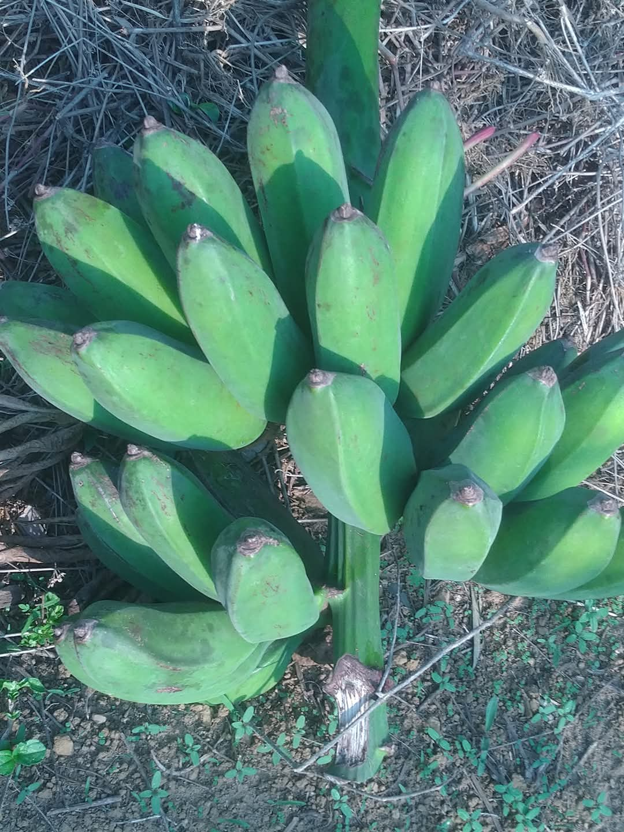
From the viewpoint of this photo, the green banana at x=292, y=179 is 541 mm away.
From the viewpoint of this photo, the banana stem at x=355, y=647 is 546 mm away.
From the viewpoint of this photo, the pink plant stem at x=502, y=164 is 710 mm away.
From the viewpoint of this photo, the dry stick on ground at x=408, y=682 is 538 mm away.
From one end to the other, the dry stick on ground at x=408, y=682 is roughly 139 mm.
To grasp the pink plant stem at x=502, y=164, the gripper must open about 5 mm.
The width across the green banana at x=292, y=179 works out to 45 mm.
